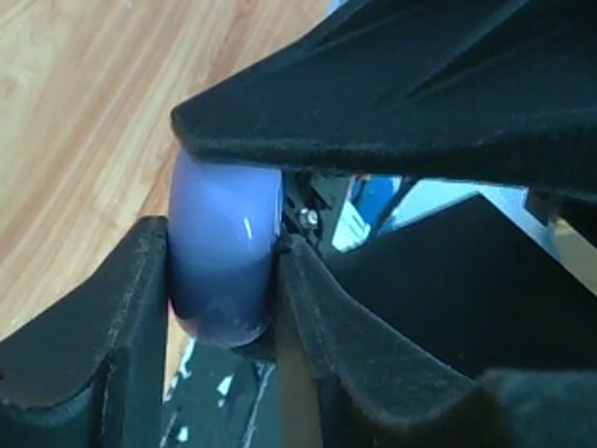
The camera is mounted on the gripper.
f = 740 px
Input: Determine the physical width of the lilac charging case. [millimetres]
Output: 18
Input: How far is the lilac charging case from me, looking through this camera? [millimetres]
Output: 127
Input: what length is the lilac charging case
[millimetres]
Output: 33
